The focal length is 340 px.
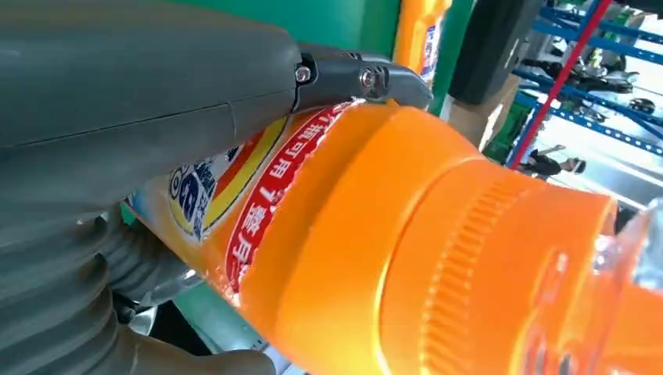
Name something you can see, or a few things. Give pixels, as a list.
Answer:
- bottle [437,258]

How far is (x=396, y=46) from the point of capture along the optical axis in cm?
57.9
